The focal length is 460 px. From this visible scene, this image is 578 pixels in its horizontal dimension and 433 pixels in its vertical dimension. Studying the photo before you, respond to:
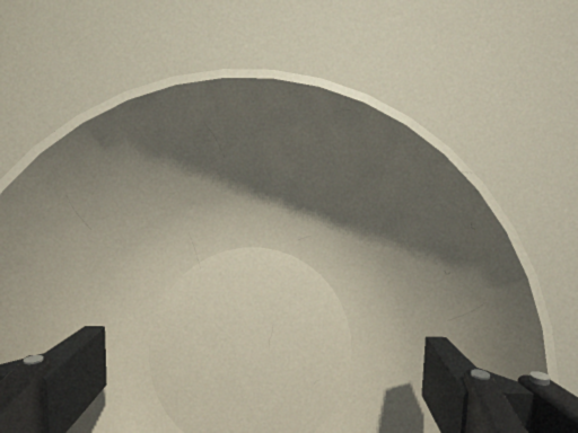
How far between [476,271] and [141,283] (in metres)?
0.122

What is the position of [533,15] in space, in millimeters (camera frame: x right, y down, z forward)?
(116, -95, 216)

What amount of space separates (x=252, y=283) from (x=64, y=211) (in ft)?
0.236

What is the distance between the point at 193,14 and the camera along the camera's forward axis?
205 mm

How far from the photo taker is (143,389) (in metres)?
0.169

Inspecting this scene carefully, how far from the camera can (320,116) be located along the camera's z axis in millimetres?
155

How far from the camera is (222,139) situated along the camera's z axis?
0.163m

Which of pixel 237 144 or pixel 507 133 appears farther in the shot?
pixel 507 133

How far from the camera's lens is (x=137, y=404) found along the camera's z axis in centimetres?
16.7

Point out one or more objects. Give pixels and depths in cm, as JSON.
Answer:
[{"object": "bowl", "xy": [261, 258], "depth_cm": 18.2}]

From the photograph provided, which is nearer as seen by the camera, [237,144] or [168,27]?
[237,144]

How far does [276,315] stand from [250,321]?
0.034ft

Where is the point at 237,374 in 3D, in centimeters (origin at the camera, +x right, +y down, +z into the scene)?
(-1.9, 6.0, 17.3)

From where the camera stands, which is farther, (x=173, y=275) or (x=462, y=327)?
(x=173, y=275)

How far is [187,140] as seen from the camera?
0.526 feet

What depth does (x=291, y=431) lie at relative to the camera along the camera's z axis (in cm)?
17.0

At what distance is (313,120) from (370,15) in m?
0.086

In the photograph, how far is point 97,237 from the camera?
16.2cm
